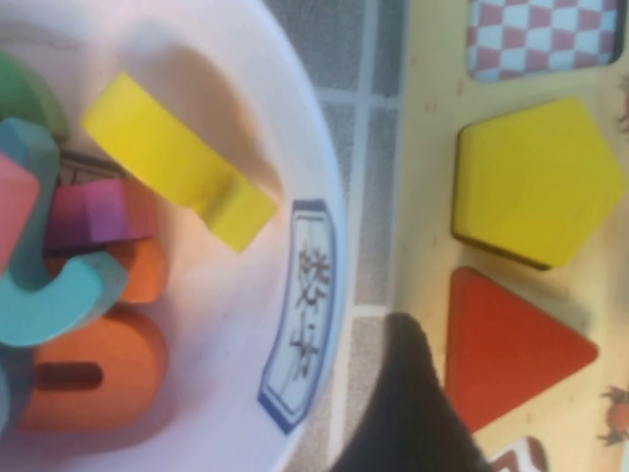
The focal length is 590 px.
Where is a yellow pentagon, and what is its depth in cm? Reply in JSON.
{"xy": [531, 181], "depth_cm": 12.8}
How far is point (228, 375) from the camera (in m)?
0.13
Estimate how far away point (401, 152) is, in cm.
13.4
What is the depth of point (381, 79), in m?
0.13
